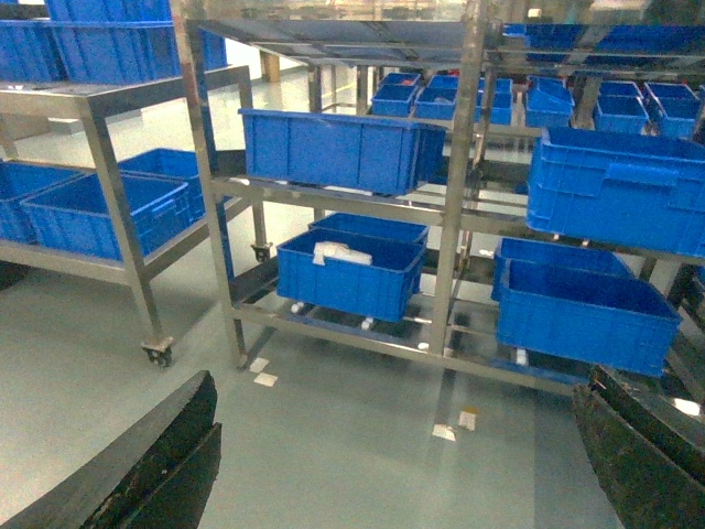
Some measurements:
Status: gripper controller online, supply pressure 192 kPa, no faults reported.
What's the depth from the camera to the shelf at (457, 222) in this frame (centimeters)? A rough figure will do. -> ~99 cm
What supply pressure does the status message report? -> The reported supply pressure is 192 kPa.
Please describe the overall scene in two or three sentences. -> The photograph shows an indoor storage area with metal racks holding numerous blue plastic bins. The racks stand on a smooth, greyish floor, and at least one of them is fitted with casters. Two dark gripper fingers extend into view from the lower left and lower right edges.
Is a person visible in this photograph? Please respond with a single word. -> No
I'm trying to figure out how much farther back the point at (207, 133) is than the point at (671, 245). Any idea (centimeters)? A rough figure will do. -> ~34 cm
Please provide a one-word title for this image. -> Storage
